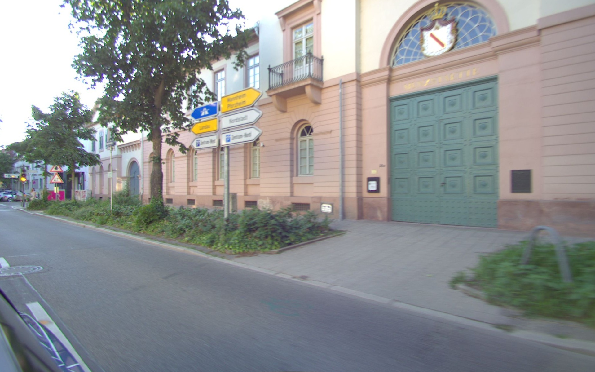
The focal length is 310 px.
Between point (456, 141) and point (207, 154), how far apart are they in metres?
14.2

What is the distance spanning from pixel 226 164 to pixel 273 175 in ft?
14.9

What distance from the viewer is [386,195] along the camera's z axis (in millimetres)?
11343

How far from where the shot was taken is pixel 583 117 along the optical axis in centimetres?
751

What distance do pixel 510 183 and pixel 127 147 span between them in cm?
2935

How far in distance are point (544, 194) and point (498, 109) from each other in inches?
107

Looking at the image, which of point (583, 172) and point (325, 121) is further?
point (325, 121)

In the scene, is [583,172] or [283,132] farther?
[283,132]

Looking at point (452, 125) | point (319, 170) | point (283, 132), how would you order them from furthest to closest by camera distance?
point (283, 132) → point (319, 170) → point (452, 125)

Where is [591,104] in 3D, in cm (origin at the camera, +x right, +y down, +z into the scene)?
(716, -188, 741)

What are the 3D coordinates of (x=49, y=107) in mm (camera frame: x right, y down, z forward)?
(-15718, -4853, 19930)

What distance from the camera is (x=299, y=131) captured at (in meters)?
14.1

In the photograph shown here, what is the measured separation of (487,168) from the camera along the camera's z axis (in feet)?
31.1

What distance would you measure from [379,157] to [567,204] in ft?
18.0

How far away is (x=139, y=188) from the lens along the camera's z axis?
27.3 metres

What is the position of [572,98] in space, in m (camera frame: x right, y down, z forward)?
(6.92, -2.08, 7.64)

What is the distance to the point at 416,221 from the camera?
1087 cm

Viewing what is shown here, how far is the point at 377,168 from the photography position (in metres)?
11.6

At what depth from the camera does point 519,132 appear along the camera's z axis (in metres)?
8.72

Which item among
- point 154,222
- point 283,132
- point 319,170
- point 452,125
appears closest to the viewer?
point 452,125

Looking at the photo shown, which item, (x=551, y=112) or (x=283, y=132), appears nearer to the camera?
(x=551, y=112)

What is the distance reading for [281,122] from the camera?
1435 cm

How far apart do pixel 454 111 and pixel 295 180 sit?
6.81 meters
